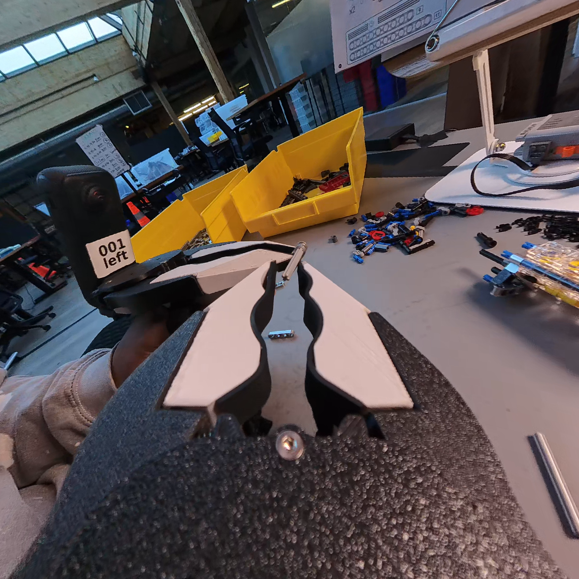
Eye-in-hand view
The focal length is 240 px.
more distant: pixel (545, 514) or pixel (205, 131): pixel (205, 131)
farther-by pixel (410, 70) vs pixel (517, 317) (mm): 96
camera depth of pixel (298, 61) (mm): 4720
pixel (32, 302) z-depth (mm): 3993
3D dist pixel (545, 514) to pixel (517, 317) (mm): 118
